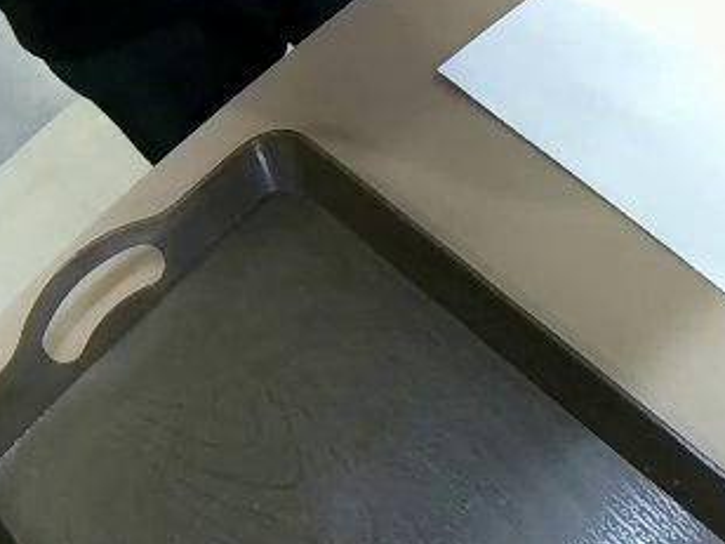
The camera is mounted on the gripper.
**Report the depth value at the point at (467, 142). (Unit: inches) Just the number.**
19.1

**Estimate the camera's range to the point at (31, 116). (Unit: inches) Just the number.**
68.1

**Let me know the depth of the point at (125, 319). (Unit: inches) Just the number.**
18.3

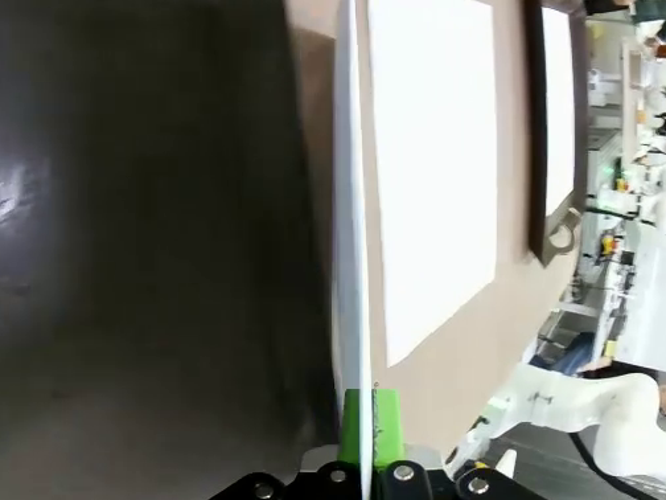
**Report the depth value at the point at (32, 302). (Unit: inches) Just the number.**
6.2

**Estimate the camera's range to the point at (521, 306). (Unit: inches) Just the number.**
25.2

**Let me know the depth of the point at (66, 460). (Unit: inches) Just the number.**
6.7

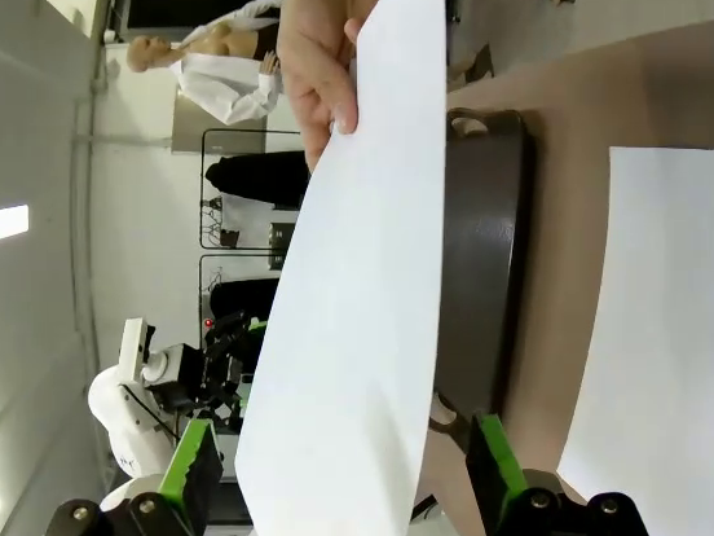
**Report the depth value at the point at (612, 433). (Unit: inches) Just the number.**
12.9

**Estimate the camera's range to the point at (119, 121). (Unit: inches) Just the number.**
151.6

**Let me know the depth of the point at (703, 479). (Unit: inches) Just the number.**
9.0

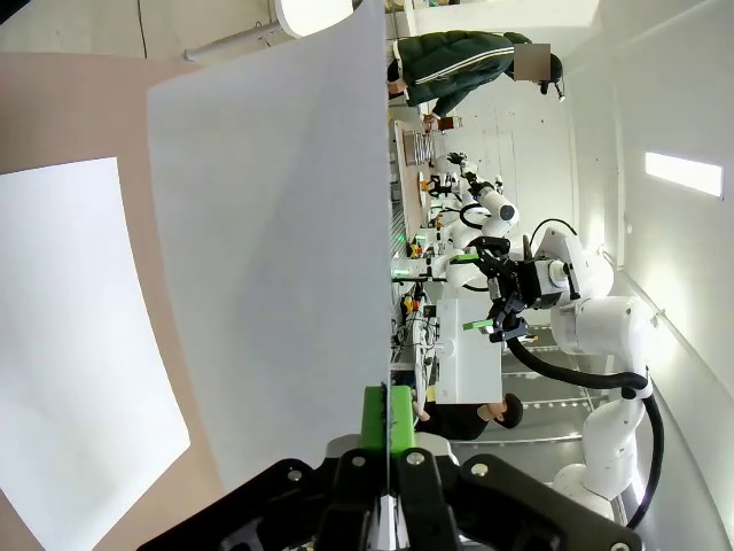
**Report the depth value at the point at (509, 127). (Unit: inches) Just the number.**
185.0

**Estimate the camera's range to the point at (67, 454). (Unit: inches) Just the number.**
9.5

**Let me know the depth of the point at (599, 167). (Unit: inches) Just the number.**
154.6

